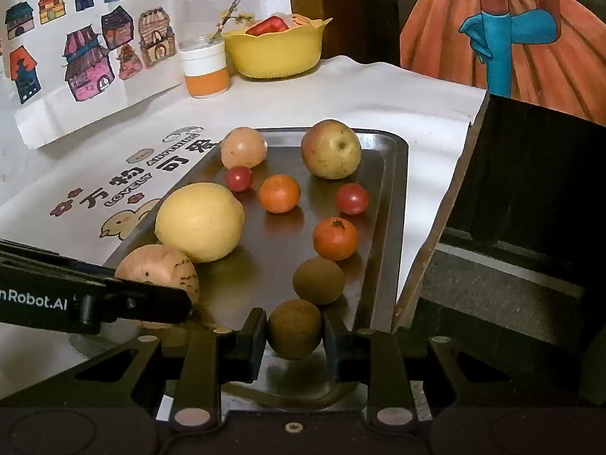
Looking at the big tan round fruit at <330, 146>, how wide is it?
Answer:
I'd say 5.2cm.
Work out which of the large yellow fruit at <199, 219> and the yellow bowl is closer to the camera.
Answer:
The large yellow fruit is closer to the camera.
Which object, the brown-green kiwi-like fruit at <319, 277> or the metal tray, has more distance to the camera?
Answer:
The metal tray is the more distant one.
